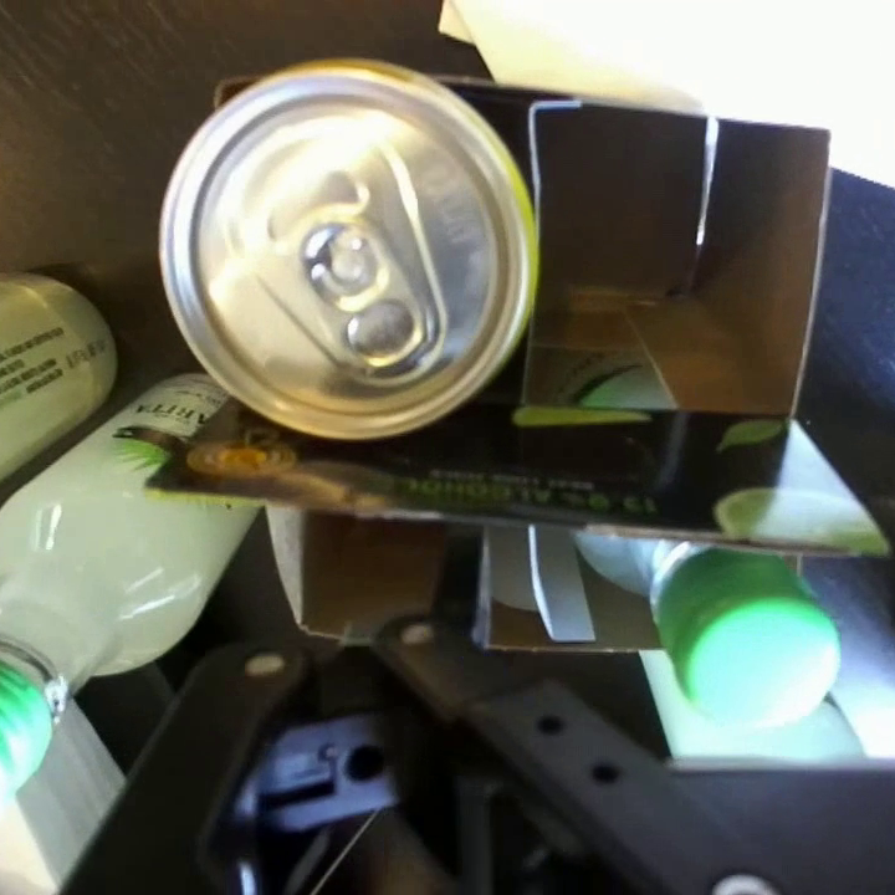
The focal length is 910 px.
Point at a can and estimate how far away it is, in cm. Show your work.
Position in the image: (351, 250)
Opposite edges: (348, 61), (348, 439)
Size in the image = 439 - 61 = 378 px
Real size ≈ 5.7 cm
Depth = focal length · real size / size in the image = 910 · 5.7 / 378 = 13.7 cm
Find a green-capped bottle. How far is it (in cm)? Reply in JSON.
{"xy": [747, 640], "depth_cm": 13.9}
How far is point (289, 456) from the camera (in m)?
0.148
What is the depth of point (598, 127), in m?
0.270
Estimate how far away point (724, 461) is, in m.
0.162
